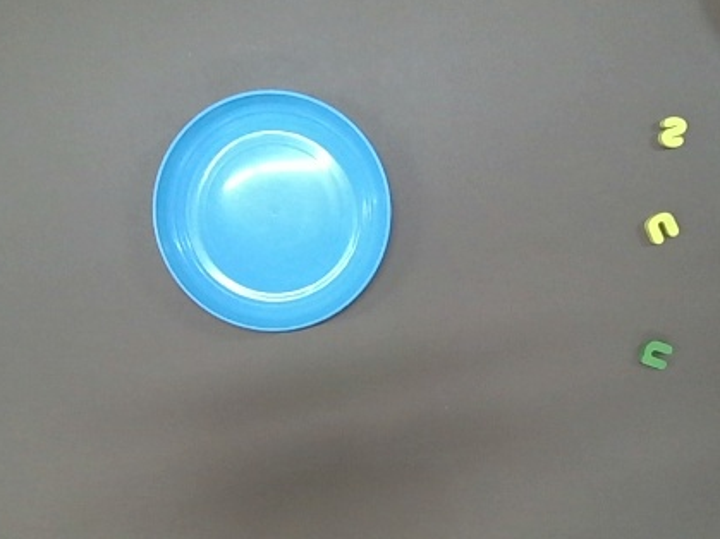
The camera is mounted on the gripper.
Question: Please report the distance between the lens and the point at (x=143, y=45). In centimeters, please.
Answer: 56.0cm

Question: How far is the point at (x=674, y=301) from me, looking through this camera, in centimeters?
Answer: 60.2cm

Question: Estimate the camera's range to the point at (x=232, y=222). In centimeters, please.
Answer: 56.9cm

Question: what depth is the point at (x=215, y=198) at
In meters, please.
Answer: 0.566m

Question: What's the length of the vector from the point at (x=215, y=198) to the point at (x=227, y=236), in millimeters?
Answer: 33mm

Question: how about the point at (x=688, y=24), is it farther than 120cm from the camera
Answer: no

